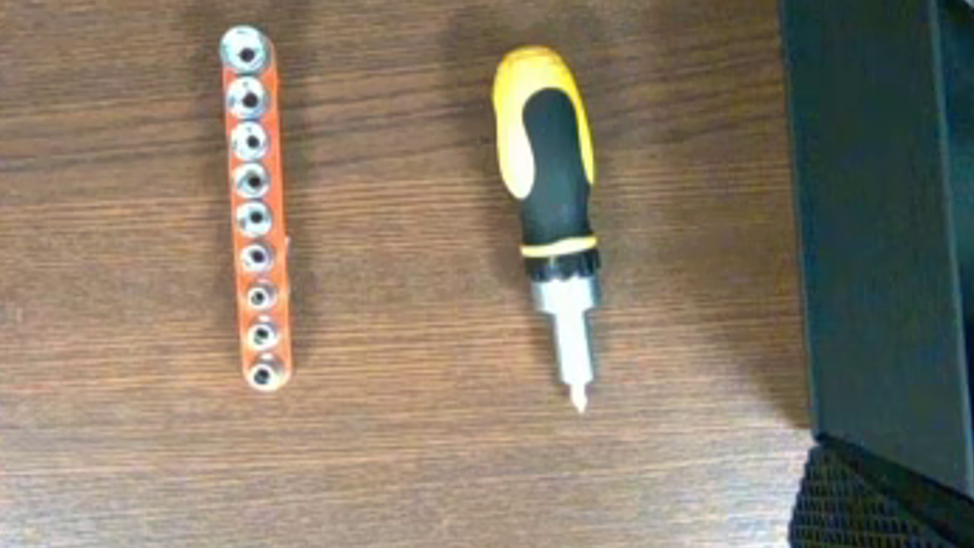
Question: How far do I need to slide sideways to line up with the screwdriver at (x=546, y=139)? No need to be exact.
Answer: It comes to 6 cm to the right.

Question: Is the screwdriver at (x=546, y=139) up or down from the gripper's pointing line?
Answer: The gripper should go down.

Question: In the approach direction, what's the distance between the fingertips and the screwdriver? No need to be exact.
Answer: 19 cm along the approach axis.

